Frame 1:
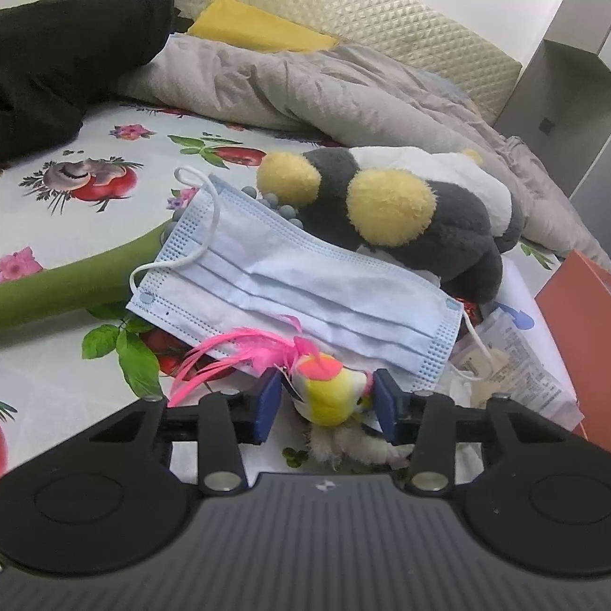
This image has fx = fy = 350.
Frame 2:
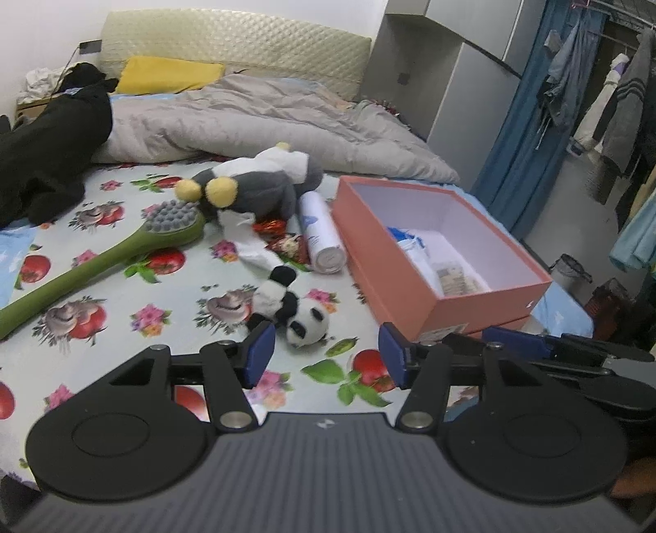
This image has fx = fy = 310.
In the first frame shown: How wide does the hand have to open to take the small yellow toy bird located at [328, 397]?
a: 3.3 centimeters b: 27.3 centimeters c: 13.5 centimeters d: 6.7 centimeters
a
